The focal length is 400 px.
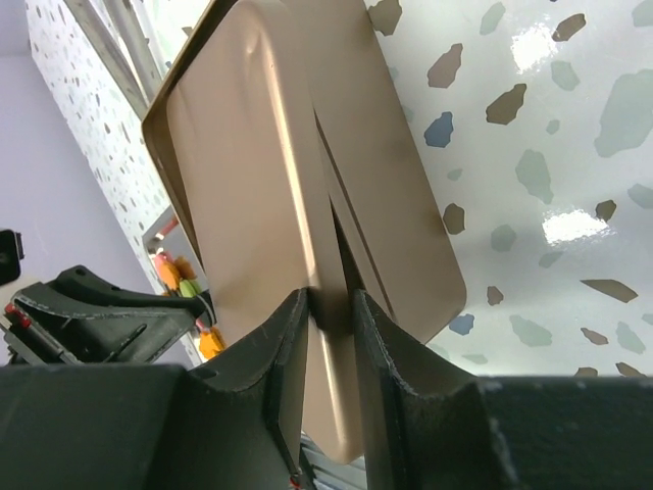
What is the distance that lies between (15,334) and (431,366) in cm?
31.5

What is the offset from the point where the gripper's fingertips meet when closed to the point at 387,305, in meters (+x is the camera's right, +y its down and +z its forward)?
(0.024, 0.005, 0.021)

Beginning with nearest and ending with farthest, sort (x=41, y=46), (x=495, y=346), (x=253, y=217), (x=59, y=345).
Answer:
1. (x=253, y=217)
2. (x=495, y=346)
3. (x=59, y=345)
4. (x=41, y=46)

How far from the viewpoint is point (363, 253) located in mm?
164

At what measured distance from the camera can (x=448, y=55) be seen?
6.42 inches

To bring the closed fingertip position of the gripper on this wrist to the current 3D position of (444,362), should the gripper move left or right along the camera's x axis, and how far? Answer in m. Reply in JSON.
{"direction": "right", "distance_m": 0.023}

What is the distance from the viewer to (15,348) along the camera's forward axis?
279mm

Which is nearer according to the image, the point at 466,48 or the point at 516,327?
the point at 466,48

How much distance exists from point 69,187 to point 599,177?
846 millimetres

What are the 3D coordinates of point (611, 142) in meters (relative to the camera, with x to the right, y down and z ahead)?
(0.094, -0.037, 0.134)

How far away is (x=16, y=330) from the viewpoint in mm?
278

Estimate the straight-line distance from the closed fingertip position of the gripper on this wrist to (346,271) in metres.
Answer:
0.017

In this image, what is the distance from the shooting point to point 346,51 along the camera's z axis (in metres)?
0.168

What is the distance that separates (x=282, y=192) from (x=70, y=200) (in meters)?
0.763

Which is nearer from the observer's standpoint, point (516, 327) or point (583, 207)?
point (583, 207)

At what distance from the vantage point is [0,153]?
0.695 metres

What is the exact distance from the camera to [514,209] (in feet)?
0.554

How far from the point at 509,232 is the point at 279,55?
0.389 ft

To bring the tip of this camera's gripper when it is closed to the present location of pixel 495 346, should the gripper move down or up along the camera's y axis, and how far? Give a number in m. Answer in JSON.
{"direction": "down", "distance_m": 0.031}

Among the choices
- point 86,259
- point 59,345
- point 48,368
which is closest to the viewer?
point 48,368

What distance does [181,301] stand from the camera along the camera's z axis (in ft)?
0.988

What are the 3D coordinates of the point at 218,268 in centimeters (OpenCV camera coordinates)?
(-7.2, 1.1, 25.1)

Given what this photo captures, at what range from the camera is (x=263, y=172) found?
0.152 m

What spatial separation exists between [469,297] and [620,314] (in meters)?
0.066

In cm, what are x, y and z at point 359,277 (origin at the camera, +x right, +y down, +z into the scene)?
(1.0, 1.0, 16.0)

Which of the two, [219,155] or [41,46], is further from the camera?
[41,46]

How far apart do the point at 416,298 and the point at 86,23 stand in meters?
0.436
